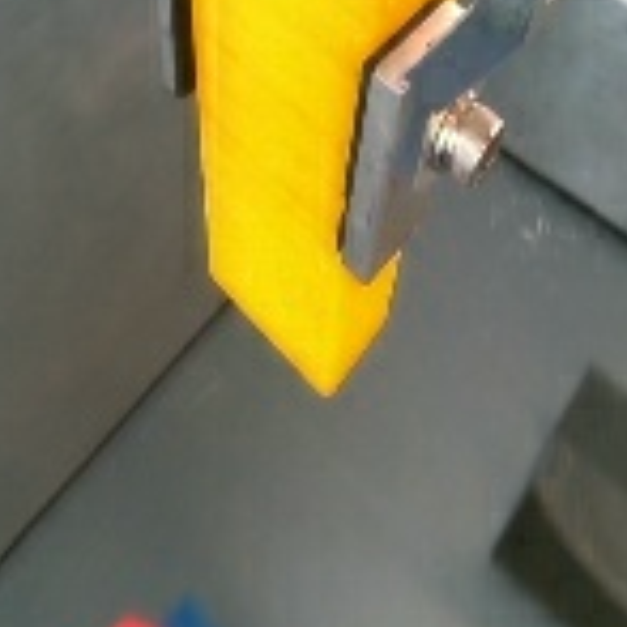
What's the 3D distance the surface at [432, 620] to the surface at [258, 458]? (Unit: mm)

124

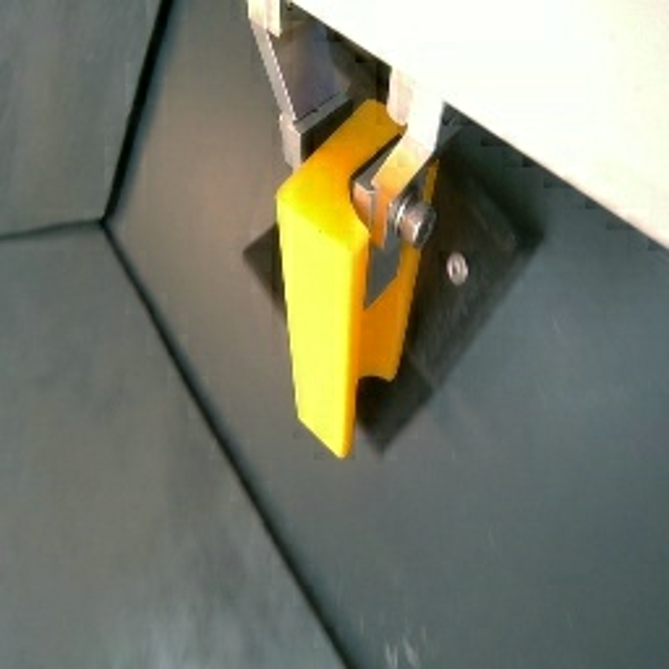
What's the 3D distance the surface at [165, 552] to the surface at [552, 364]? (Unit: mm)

265

